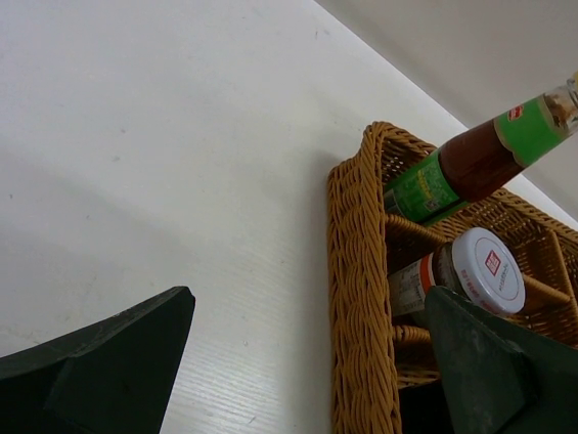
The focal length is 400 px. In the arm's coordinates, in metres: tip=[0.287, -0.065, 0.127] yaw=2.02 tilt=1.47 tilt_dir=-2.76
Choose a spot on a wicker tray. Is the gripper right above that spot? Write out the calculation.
Wicker tray: pixel (574, 306)
Spot straight below the gripper: (197, 368)
Gap right in the picture ≈ 0.350 m
Gap up in the picture ≈ 0.101 m
Picture right, in the arm's axes = (cos(yaw), sin(yaw)) = (cos(2.02), sin(2.02)) = (-0.434, 0.901)
Picture up, in the arm's axes = (-sin(yaw), cos(yaw)) = (-0.901, -0.434)
Move = gap right × picture right + gap up × picture up = 0.350 × (-0.434, 0.901) + 0.101 × (-0.901, -0.434) = (-0.243, 0.272) m
Goal = tip + move = (0.287, -0.065) + (-0.243, 0.272) = (0.044, 0.207) m
Length of the move = √((-0.243)² + 0.272²) = 0.365 m
Lined up (within 0.02 m)? 0.365 ≥ 0.02, so no
